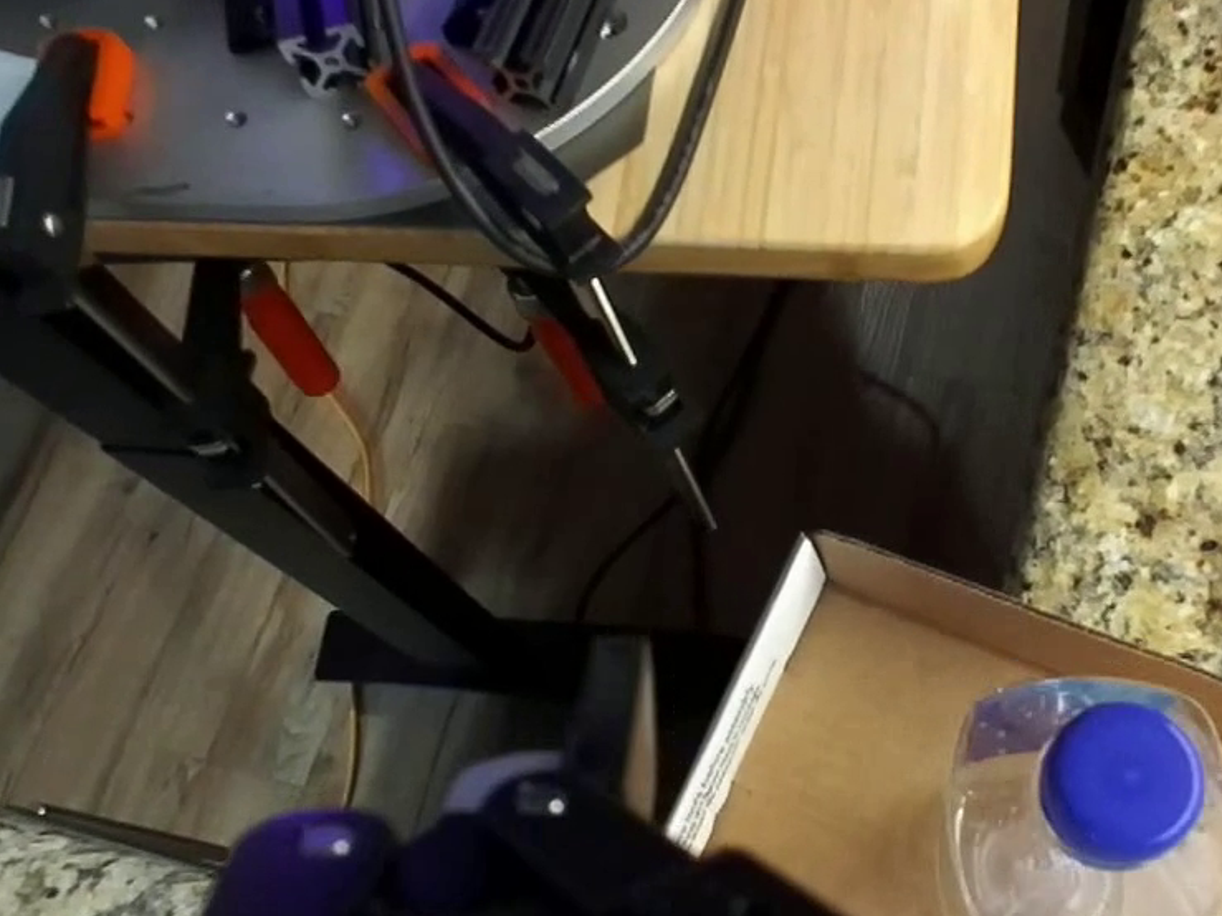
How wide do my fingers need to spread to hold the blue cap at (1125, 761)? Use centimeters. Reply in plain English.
The width of the blue cap at (1125, 761) is 3.1 cm.

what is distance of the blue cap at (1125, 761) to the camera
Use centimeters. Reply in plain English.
Measured from the camera, the blue cap at (1125, 761) is 23.6 cm away.

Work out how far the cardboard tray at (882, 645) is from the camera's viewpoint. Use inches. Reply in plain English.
Measured from the camera, the cardboard tray at (882, 645) is 17.0 in away.

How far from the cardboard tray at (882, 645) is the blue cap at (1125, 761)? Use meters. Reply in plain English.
In the real scene, the blue cap at (1125, 761) and the cardboard tray at (882, 645) are separated by 0.198 m, point to point.

